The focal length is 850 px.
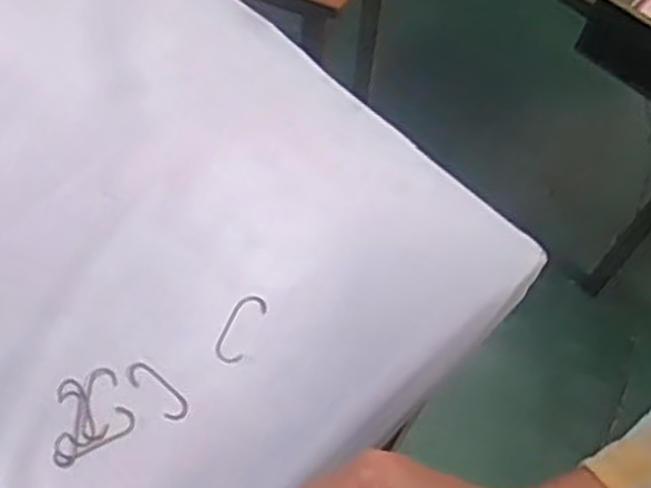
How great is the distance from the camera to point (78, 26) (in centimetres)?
61.0

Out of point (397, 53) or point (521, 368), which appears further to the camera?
point (397, 53)

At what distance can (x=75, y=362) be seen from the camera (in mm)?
486

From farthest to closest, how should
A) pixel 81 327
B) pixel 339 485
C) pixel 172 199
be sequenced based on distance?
pixel 172 199
pixel 81 327
pixel 339 485

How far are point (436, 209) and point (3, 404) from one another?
0.296m

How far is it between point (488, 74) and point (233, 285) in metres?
1.173

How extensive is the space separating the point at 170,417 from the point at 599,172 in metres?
1.334

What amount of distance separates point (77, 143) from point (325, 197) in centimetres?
17.4

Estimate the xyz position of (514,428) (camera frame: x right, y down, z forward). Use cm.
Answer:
(28.9, 28.5, 132.7)

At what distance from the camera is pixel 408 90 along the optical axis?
1.642 meters

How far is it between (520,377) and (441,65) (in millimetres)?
593

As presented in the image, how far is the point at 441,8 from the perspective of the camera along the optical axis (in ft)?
4.935

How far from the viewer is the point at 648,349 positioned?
1521mm

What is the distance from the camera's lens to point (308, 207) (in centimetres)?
55.9

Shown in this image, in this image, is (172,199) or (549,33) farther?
(549,33)

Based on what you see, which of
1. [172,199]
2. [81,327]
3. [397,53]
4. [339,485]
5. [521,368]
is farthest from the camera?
[397,53]

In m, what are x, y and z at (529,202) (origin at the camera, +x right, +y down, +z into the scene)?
(0.400, -0.081, 1.709)

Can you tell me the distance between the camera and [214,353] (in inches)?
19.60

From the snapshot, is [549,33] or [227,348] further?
[549,33]

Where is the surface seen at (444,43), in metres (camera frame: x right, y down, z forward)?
(0.213, -0.361, 1.561)

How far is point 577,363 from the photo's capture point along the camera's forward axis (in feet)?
4.603

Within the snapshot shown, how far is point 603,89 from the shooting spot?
5.085 ft

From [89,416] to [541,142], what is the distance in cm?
131.8
